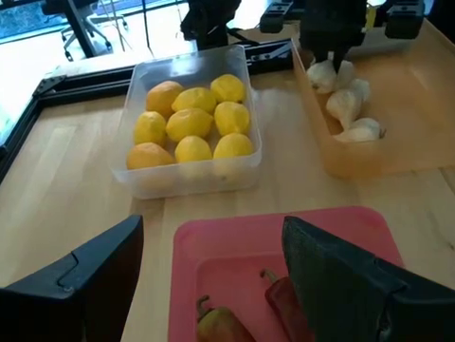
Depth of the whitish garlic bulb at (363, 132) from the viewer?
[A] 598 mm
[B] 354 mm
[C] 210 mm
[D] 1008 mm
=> B
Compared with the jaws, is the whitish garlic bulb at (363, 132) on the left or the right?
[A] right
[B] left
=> A
